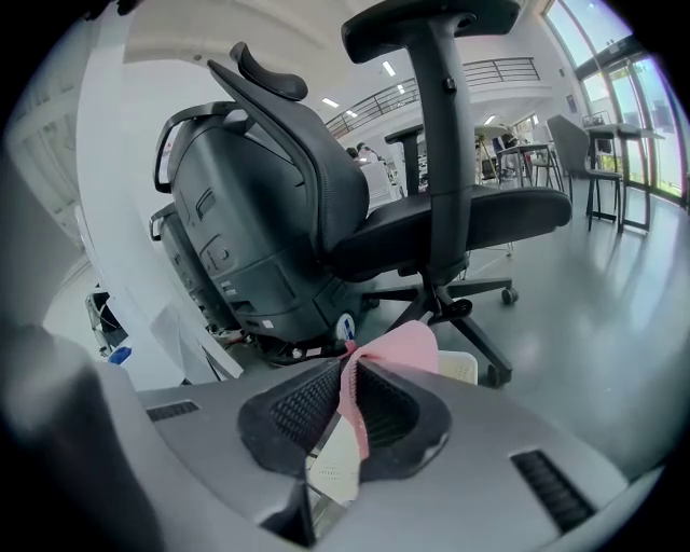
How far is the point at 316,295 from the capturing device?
544 mm

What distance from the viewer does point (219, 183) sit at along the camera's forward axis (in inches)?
13.77

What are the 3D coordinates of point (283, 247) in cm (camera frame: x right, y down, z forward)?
(-19.1, -9.3, 47.1)

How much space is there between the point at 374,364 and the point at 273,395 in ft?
0.199

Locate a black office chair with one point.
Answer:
(430, 215)

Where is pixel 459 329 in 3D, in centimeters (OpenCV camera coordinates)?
(32.5, 14.7, 40.1)

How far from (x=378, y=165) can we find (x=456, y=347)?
1805 mm

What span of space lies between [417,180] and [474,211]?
1.709 ft

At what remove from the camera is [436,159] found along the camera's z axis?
142mm

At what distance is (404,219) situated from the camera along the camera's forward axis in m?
0.233

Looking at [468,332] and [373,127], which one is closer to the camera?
[468,332]

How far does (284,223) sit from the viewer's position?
0.476 metres

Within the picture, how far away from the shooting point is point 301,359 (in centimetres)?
55.3

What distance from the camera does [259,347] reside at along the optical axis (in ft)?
2.096

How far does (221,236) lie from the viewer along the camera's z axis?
1.379 feet

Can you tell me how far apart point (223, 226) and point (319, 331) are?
1.498 ft

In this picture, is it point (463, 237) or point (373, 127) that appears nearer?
point (463, 237)

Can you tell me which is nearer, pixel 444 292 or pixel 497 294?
pixel 444 292
